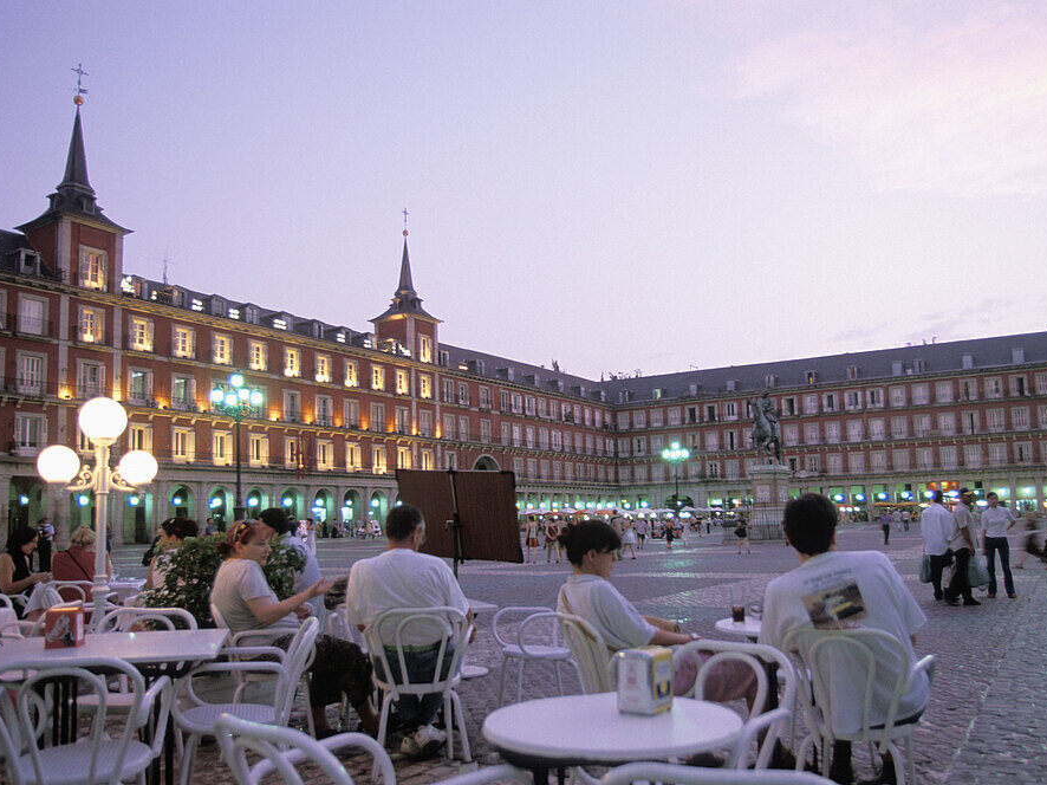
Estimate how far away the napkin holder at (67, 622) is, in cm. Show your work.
Edge pixels: (65, 602), (65, 647)
Real span ~ 19.7 cm
Span in the image = 647 - 602 = 45 px
Focal length ~ 820 px
Distance = focal length * real span / span in the image = 820 * 19.7 / 45 = 359.0 cm
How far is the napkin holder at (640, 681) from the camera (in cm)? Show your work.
Edge pixels: (645, 647), (645, 716)
Real span ~ 19.3 cm
Span in the image = 716 - 647 = 69 px
Distance = focal length * real span / span in the image = 820 * 19.3 / 69 = 229.4 cm
